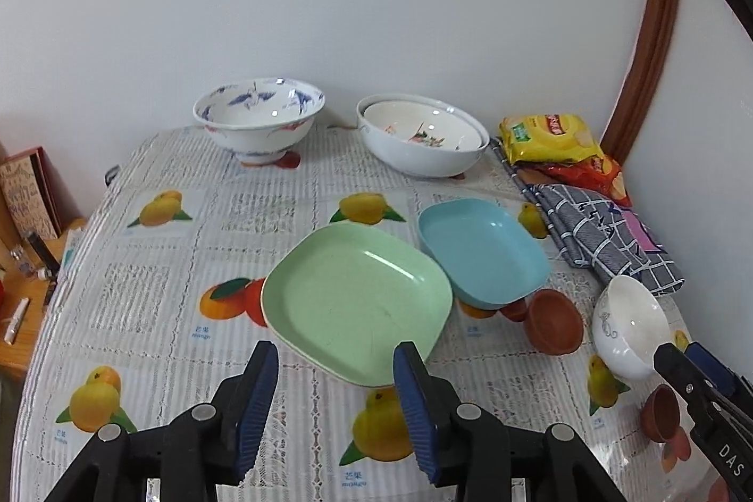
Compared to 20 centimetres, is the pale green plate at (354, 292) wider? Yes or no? No.
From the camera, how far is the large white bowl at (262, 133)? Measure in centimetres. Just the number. 35.4
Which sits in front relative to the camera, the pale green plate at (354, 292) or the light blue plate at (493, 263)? pale green plate
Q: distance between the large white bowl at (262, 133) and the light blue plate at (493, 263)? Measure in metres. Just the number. 0.302
